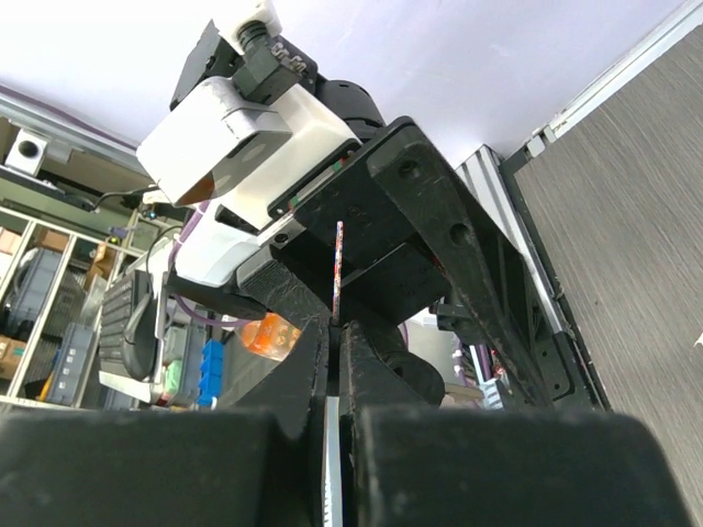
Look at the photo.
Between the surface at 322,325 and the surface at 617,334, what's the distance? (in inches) 17.9 inches.
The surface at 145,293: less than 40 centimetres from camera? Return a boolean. False
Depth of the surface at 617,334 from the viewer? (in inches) 19.2 inches.
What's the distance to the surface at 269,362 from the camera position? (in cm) 291.3 centimetres.
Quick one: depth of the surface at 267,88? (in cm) 15.9 centimetres.
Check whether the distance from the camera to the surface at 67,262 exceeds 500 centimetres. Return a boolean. False
